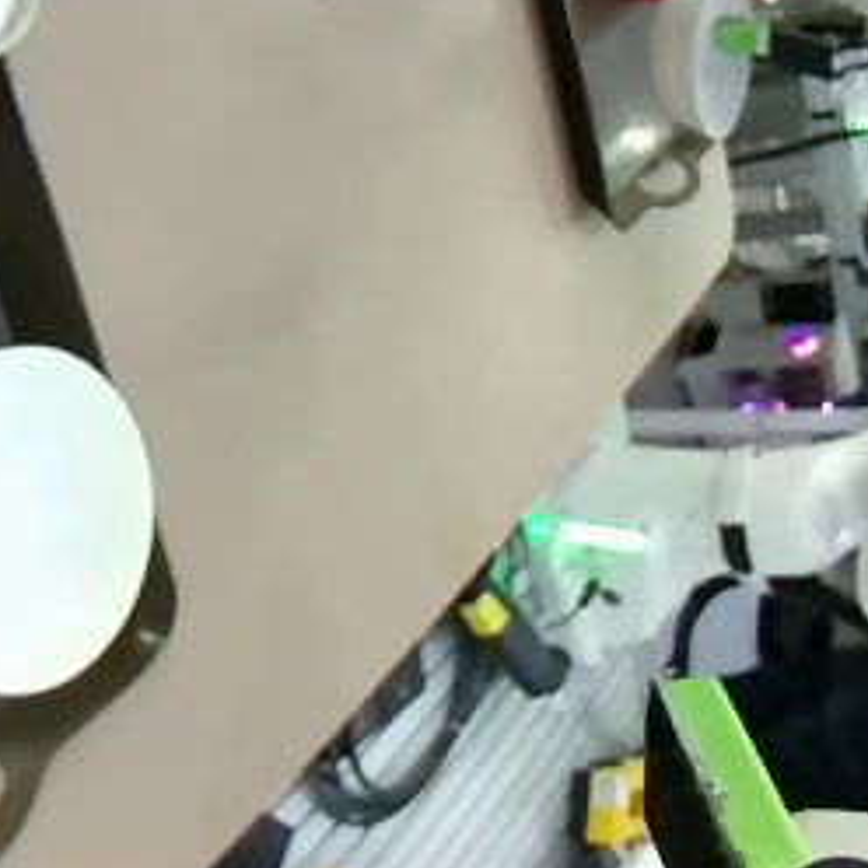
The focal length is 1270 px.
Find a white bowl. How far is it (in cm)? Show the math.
Position in the image: (8, 523)
Edges: (5, 351), (5, 694)
Apparent size = 694 - 351 = 343 px
Physical size ≈ 10.9 cm
Depth = focal length · physical size / apparent size = 1270 · 10.9 / 343 = 40.4 cm
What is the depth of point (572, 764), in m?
1.151
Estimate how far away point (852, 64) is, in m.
0.794
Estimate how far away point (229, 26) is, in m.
0.578
